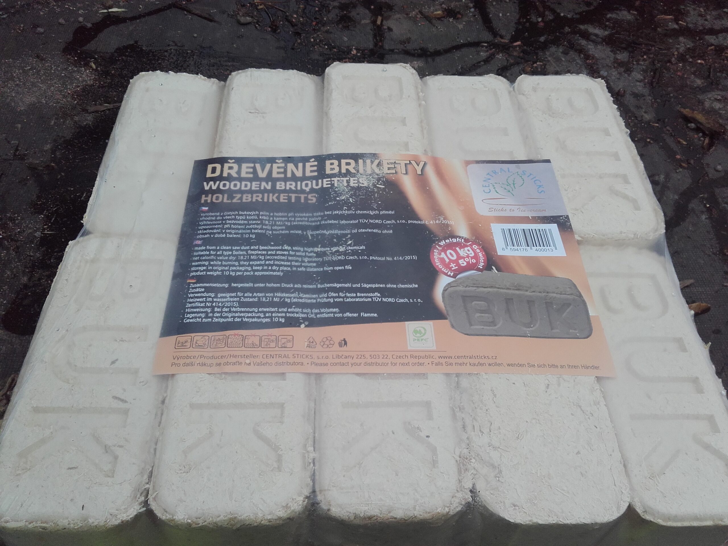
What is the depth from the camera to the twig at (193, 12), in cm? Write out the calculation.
Edges: (172, 3), (218, 22)
Physical span across the line of sight ≈ 5.0 cm
Apparent span = √((218 − 172)² + (22 − 3)²) = 50 px
Focal length ≈ 650 px
Distance from the camera = focal length × physical span ÷ apparent span = 650 × 5.0 ÷ 50 = 65.0 cm
